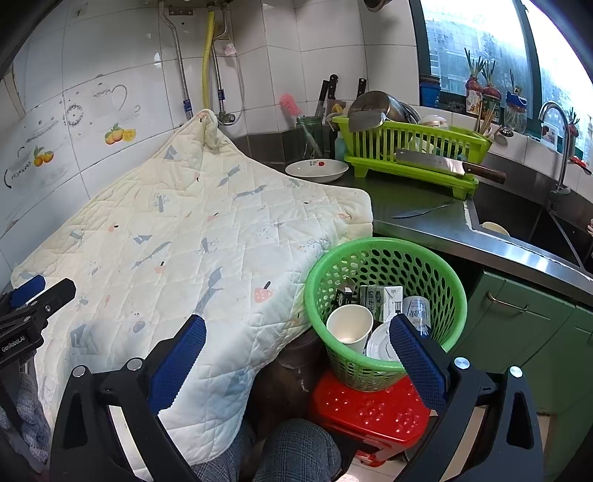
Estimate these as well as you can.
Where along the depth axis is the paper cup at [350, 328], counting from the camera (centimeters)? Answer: Roughly 32.8 cm from the viewpoint.
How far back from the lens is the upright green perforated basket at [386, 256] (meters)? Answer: Looks like 0.441 m.
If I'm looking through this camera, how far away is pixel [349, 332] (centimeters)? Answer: Looks like 32.4 cm.
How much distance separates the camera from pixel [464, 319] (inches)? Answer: It's 10.2 in away.
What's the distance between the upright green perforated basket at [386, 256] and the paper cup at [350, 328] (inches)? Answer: My estimate is 7.3 in.
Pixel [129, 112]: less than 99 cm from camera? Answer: Yes
